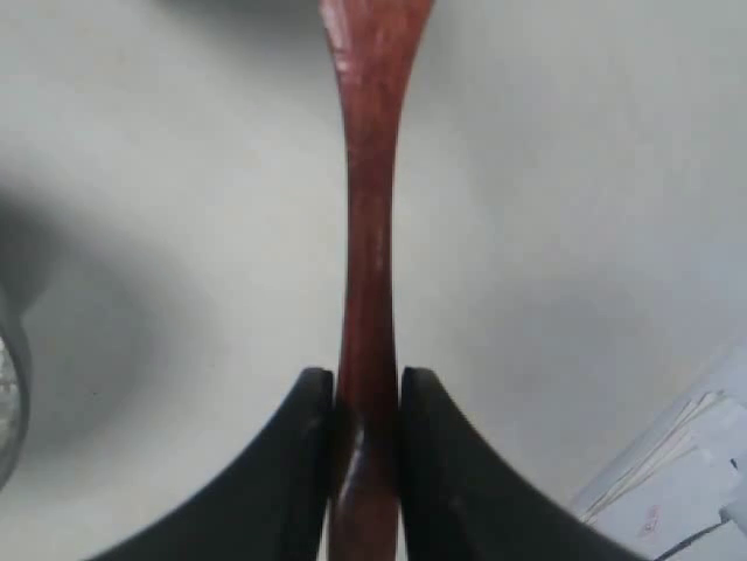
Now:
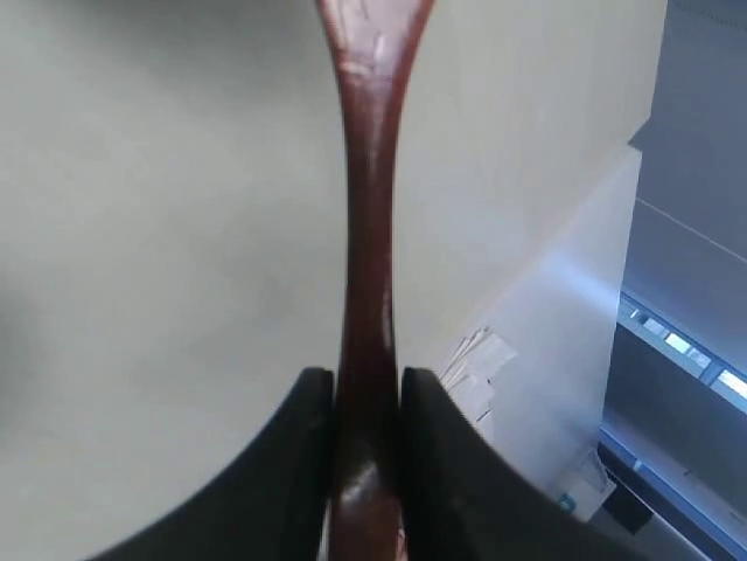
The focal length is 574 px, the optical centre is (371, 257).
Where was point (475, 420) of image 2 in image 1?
[717, 509]
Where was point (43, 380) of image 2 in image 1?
[226, 374]
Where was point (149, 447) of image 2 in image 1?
hidden
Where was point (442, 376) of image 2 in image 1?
[662, 444]
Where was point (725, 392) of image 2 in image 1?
out of view
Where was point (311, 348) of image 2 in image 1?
[483, 383]
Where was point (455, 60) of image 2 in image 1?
[627, 69]
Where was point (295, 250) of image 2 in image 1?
[454, 273]
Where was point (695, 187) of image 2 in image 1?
out of view
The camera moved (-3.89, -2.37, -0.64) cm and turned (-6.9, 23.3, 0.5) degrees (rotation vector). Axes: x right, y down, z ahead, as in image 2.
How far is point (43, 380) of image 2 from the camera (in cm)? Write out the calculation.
Same point in image 1: (226, 374)
Lens distortion: small
Without the rotation = (226, 374) rotated by (6.9, -23.3, -0.5) degrees = (-62, 323)
Shift in x = -62 - 43 = -105 px
Pixels from centre = -62 - 371 = -433 px
Depth = (focal length · move right - pixels from centre · move ahead) / shift = (574 · (-3.89) - (-433) · (-0.64)) / (-105) = (-2232.86 - 277.12) / (-105) = -2509.98 / (-105) = 23.9 cm
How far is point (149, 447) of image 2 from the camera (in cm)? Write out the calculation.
Same point in image 1: hidden, so can't triangulate
Depth by eye ≈ 30.2 cm
